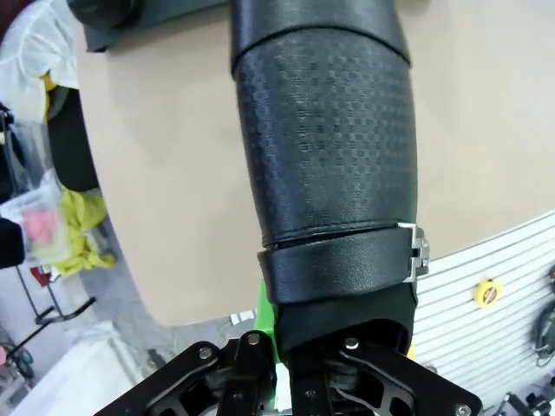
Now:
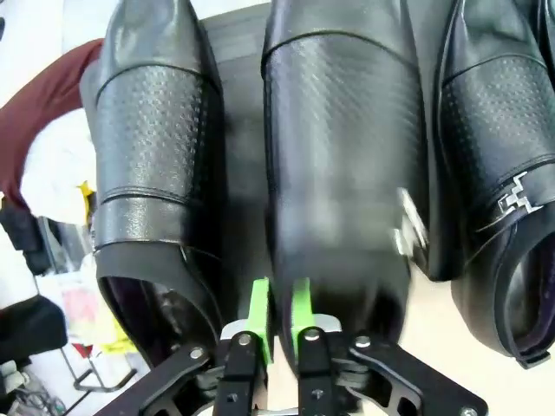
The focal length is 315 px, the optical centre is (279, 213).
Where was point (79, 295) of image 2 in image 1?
[38, 215]
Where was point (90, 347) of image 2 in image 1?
[49, 273]
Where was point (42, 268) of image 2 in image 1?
[6, 194]
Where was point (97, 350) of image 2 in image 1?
[55, 274]
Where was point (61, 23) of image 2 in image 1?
out of view
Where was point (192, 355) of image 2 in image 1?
on the gripper
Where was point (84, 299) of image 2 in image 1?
[42, 216]
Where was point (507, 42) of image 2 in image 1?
out of view
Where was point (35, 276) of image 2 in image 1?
out of view
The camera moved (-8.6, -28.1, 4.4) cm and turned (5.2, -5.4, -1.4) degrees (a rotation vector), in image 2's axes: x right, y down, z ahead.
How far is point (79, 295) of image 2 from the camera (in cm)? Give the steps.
Same point in image 1: (38, 215)
Lens distortion: too large to triangulate
Depth: about 116.2 cm
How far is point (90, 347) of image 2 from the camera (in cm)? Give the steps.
Same point in image 1: (49, 273)
Lens distortion: too large to triangulate
Depth: about 125.6 cm
